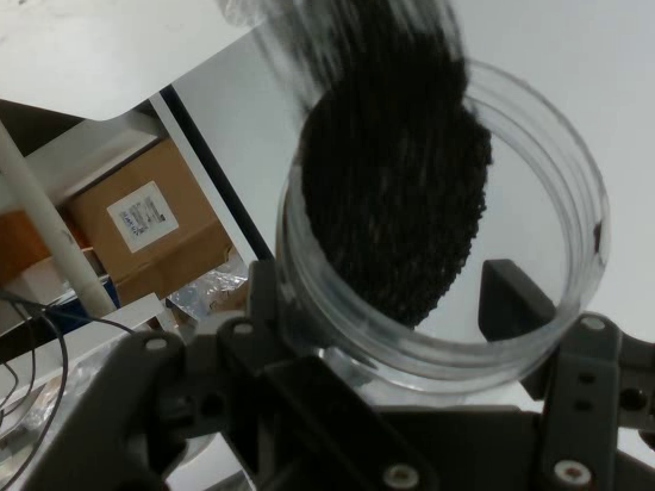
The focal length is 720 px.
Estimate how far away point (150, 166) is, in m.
1.24
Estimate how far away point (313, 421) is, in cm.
10.4
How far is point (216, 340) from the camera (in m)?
0.15
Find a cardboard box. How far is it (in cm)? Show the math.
Position in the image: (137, 223)
Opposite edges: (117, 171), (183, 283)
Size in pixels = sqrt((183 - 117)**2 + (283 - 171)**2) = 130 px
Actual size ~ 22.6 cm
Distance from the camera = focal length * actual size / size in pixels = 720 * 22.6 / 130 = 125.2 cm
